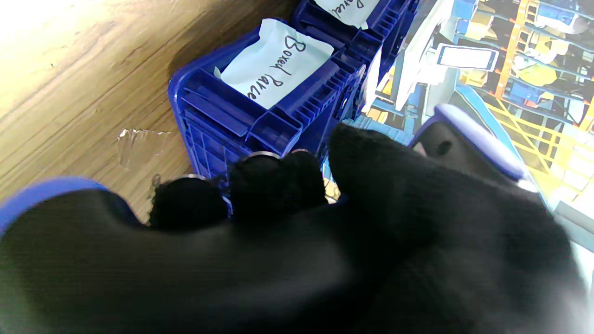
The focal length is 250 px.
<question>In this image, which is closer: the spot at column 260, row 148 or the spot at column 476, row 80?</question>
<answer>The spot at column 260, row 148</answer>
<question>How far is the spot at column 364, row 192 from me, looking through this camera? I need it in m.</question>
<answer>0.082 m</answer>
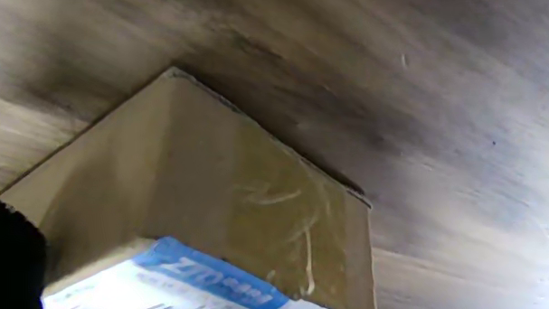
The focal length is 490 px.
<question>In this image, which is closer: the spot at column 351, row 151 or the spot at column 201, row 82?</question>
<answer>The spot at column 201, row 82</answer>
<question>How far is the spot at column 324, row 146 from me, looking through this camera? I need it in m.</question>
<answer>0.137 m</answer>
